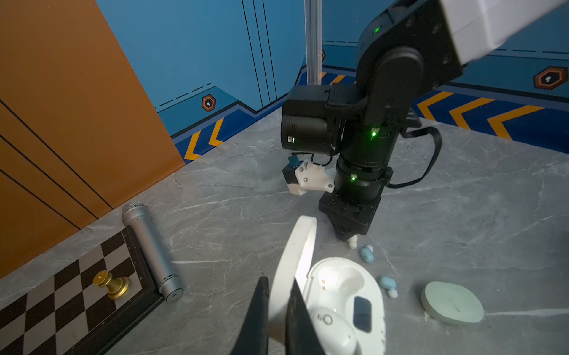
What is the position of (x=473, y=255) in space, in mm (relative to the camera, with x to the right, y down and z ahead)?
(297, 116, 301)

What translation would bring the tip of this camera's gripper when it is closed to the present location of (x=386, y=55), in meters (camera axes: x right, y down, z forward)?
(0.079, -0.130, 0.049)

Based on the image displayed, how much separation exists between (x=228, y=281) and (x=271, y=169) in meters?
0.260

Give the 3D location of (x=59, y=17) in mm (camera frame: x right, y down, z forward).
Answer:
(-367, -247, 334)

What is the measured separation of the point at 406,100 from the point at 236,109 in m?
0.567

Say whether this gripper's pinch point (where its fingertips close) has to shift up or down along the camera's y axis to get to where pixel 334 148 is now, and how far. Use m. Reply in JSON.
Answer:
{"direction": "up", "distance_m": 0.078}

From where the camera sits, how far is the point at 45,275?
0.382m

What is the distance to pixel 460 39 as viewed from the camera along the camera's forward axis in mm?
132

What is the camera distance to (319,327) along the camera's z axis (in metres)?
0.086

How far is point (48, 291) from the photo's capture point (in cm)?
31.6

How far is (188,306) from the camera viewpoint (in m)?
0.308

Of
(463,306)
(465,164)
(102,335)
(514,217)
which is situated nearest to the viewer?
(463,306)

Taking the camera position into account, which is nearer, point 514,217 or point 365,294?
point 365,294

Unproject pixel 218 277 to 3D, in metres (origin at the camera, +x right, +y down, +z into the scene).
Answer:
(-0.098, 0.162, 0.333)

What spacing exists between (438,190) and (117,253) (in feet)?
1.982

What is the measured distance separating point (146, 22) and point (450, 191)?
69.1cm

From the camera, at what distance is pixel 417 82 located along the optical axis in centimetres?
14.4

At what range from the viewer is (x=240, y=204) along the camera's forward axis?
1.431 feet

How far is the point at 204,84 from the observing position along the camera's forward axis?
1.802 ft

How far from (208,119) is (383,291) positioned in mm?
566

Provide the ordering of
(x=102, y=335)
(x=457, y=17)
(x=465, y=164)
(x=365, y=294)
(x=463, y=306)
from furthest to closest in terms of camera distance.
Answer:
(x=465, y=164) > (x=102, y=335) > (x=463, y=306) > (x=457, y=17) > (x=365, y=294)

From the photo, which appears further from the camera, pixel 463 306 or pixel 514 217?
pixel 514 217

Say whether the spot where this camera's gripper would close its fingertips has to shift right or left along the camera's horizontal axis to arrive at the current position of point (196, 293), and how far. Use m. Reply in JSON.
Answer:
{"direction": "left", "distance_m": 0.130}

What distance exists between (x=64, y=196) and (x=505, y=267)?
2.643 feet

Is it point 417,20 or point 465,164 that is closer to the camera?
point 417,20

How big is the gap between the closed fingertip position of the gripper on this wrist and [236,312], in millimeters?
250

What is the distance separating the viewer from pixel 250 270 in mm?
334
